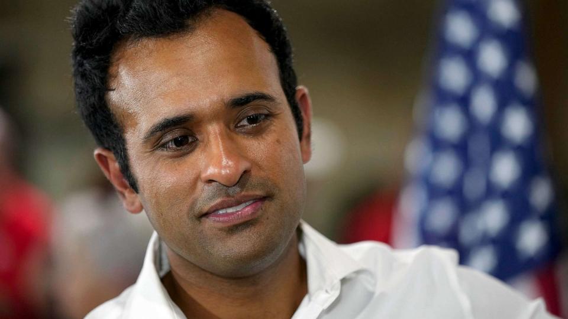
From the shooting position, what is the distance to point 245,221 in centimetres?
292

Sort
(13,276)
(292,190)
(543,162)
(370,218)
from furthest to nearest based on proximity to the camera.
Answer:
1. (370,218)
2. (13,276)
3. (543,162)
4. (292,190)

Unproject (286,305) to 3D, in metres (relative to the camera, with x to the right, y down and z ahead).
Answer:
(0.01, 0.36, 3.35)

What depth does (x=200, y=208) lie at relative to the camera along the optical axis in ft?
9.65

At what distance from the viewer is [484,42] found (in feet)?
18.0

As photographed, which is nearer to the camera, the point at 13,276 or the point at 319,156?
the point at 13,276

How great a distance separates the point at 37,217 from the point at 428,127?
7.67 ft

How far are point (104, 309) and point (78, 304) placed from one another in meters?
3.43

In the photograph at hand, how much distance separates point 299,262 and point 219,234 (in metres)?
0.66

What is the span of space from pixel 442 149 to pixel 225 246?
2677 mm

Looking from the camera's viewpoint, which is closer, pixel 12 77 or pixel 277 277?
pixel 277 277

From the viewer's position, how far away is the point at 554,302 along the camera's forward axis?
17.5ft

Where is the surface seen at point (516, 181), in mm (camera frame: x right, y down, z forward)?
(896, 86, 5297)

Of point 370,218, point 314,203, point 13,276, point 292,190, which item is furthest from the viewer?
point 314,203

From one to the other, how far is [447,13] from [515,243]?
3.38 feet

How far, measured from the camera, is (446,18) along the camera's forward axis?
566cm

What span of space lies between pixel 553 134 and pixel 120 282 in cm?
254

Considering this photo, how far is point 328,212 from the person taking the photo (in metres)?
15.6

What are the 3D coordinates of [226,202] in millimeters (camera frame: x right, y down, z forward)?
(-120, 90, 2893)

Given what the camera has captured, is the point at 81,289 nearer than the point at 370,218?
Yes

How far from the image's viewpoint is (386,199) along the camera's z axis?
936cm

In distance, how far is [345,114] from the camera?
15719 millimetres

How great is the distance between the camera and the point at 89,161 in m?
13.9
